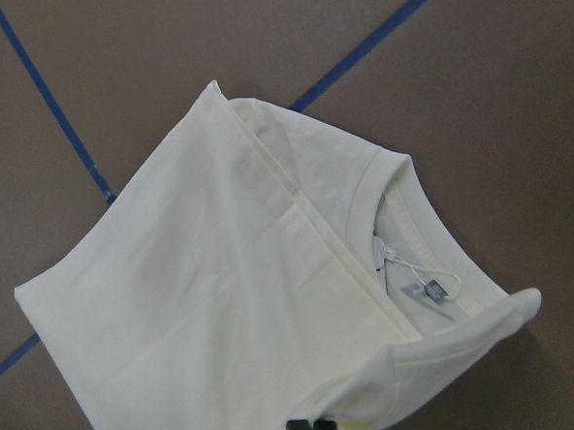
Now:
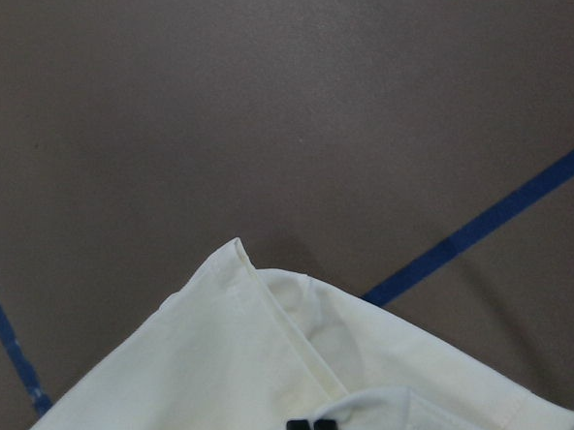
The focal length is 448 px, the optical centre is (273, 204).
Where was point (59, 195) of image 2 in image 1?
[112, 75]
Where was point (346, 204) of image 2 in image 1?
[279, 54]
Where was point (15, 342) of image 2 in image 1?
[94, 166]
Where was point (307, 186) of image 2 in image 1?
[256, 46]
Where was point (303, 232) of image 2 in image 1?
[254, 75]
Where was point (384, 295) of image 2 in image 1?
[301, 105]
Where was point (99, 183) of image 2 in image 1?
[135, 64]
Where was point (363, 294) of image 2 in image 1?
[289, 106]
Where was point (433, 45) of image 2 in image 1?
out of view
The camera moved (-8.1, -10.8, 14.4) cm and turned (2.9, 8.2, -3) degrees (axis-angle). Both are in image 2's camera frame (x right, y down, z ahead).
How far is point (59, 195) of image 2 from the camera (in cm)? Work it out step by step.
Match in image 1: (112, 75)
Lens distortion: small
Without the rotation = (112, 75) rotated by (-2.9, -8.2, 3) degrees = (45, 82)
Shift in y = 82 - 195 = -113 px
Pixels from centre = 82 - 204 = -122 px
Depth = (focal length * move down - pixels from centre * move ahead) / shift = (448 * (-10.8) - (-122) * 14.4) / (-113) = (-4838.4 - (-1756.8)) / (-113) = -3081.6 / (-113) = 27.3 cm
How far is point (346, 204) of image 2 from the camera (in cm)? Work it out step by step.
Match in image 1: (279, 54)
Lens distortion: small
Without the rotation = (279, 54) rotated by (-2.9, -8.2, 3) degrees = (222, 77)
Shift in y = 77 - 204 = -127 px
Pixels from centre = 77 - 204 = -127 px
Depth = (focal length * move down - pixels from centre * move ahead) / shift = (448 * (-10.8) - (-127) * 14.4) / (-127) = (-4838.4 - (-1828.8)) / (-127) = -3009.6 / (-127) = 23.7 cm
